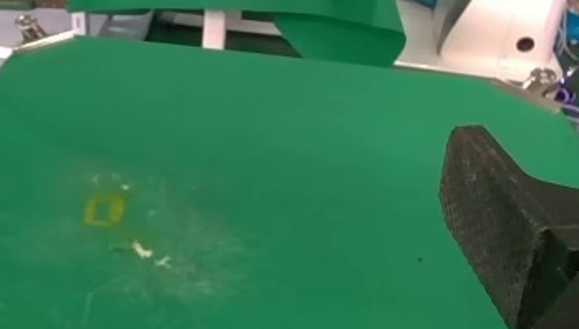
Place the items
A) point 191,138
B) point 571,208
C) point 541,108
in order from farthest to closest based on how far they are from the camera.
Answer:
point 541,108
point 191,138
point 571,208

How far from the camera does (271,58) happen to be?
0.809 meters

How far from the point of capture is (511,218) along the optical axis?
0.138 metres

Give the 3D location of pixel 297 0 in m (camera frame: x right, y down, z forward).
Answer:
(0.012, -0.302, 1.336)

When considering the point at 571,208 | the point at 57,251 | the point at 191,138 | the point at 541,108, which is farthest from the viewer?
the point at 541,108

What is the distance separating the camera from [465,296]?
57.6 cm

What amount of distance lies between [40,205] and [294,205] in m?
0.210

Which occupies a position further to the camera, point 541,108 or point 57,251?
point 541,108

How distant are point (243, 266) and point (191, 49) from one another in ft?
1.067

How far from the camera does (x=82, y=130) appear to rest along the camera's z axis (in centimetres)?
64.8

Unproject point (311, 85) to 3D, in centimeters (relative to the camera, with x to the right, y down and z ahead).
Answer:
(2.0, -8.4, 77.7)

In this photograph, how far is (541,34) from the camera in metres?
1.880

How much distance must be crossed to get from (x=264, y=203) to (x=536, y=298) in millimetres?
486

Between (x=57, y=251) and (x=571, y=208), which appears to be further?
(x=57, y=251)

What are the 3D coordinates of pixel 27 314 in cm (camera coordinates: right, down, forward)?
(-18.0, 10.4, 48.1)

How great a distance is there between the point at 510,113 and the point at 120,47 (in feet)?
1.367

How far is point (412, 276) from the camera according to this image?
58.2 cm

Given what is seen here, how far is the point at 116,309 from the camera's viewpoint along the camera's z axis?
19.69 inches

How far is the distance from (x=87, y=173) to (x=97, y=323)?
0.159 m

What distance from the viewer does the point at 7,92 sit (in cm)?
67.3

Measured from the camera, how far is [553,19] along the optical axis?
1853 millimetres

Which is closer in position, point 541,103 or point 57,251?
point 57,251

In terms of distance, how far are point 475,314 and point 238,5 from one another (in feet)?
2.937
